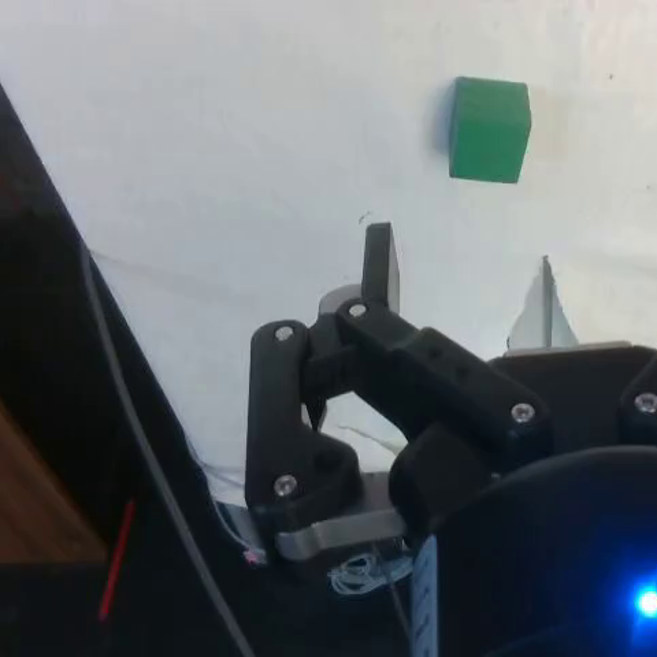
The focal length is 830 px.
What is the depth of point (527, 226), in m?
0.675
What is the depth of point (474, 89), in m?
0.567
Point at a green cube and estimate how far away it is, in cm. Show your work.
Position in the image: (487, 129)
Endpoints: (485, 179), (495, 80)
Span in the image = sqrt((495 - 485)^2 + (179 - 80)^2) = 100 px
Real span ≈ 6.8 cm
Distance = focal length * real span / span in the image = 830 * 6.8 / 100 = 56.4 cm
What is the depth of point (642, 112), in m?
0.598
